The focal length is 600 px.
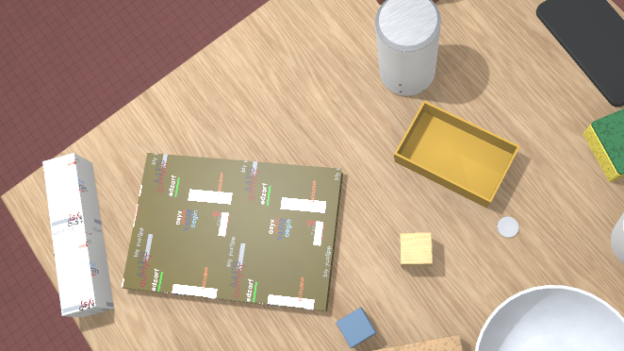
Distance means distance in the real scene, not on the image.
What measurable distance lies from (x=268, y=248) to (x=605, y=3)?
484mm

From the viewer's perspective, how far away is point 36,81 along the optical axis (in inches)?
68.49

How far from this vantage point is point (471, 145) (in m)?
0.68

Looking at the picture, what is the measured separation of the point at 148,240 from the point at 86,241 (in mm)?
66

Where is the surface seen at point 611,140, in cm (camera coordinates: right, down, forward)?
(31.6, -3.7, 62.3)

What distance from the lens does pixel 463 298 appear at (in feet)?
2.10

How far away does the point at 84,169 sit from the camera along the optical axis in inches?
28.34

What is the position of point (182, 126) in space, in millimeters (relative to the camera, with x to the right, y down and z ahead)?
(-157, -59, 742)

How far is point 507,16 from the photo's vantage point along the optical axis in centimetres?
71.7

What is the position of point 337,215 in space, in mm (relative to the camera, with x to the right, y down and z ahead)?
(30, 46, 684)

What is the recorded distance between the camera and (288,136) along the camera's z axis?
718mm

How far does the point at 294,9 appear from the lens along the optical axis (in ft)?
2.50

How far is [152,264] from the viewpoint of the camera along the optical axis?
26.97 inches

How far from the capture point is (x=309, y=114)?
0.72 metres
